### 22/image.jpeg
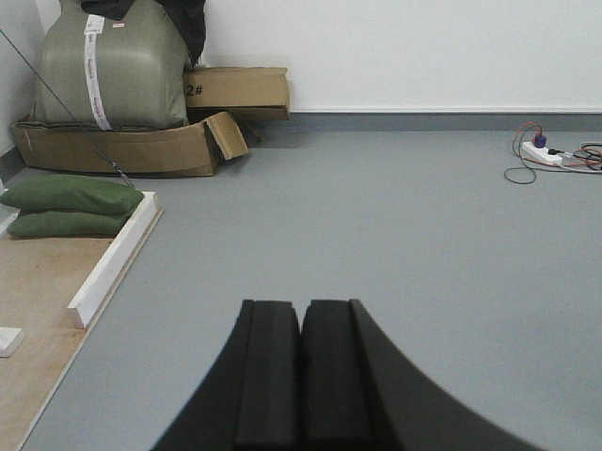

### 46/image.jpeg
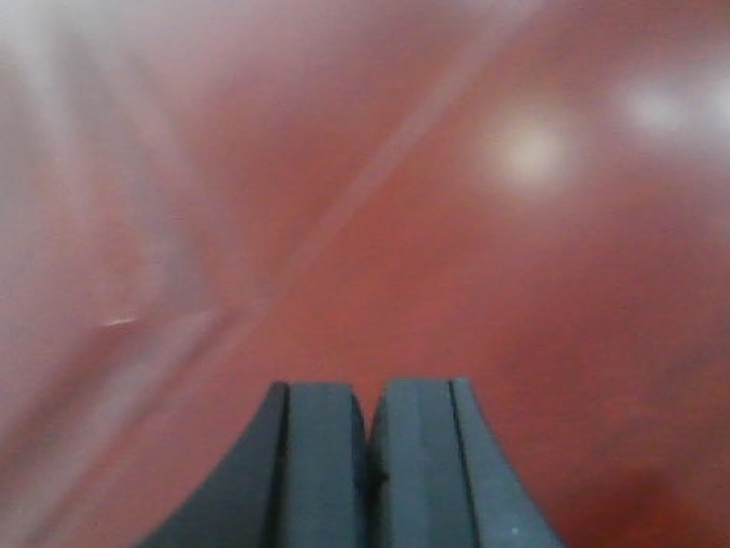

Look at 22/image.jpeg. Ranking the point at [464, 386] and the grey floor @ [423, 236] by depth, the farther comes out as the grey floor @ [423, 236].
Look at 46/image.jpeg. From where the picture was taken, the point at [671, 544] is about 0.14 metres away.
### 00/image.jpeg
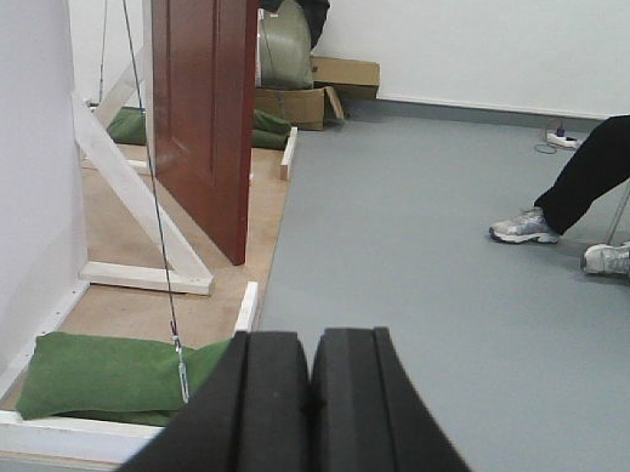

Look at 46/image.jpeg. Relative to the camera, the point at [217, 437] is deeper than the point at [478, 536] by 0.12 metres.
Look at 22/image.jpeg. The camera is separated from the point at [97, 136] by 2.03 metres.
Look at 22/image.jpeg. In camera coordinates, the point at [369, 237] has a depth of 1.71 metres.
